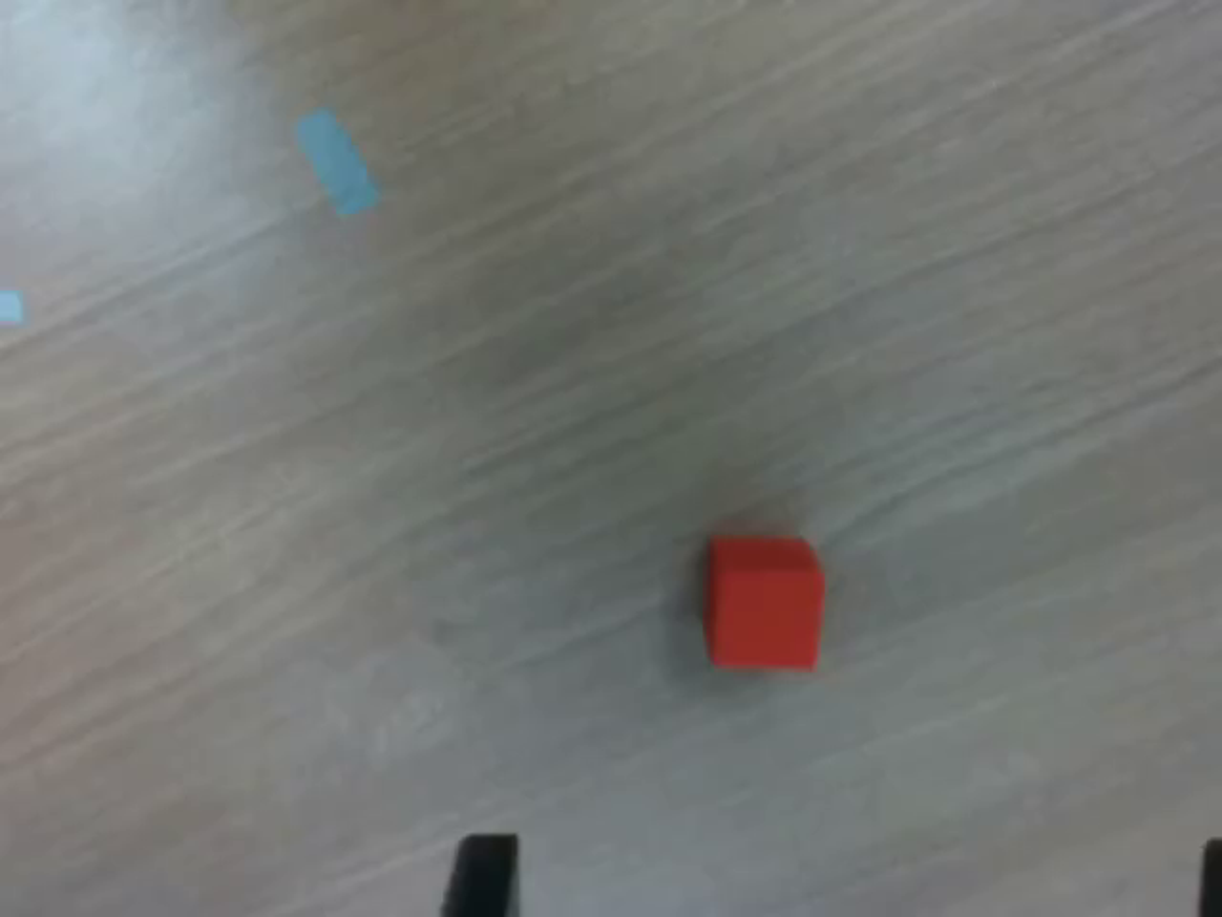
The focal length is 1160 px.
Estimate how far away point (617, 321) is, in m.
0.287
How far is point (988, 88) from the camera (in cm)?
27.6
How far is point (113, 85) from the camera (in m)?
0.269
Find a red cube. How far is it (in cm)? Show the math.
Position in the image: (766, 581)
Endpoints: (761, 668), (768, 538)
Size in pixels = sqrt((768 - 761)**2 + (668 - 538)**2) = 130 px
Physical size ~ 3.3 cm
Depth = focal length * physical size / size in pixels = 1160 * 3.3 / 130 = 29.4 cm
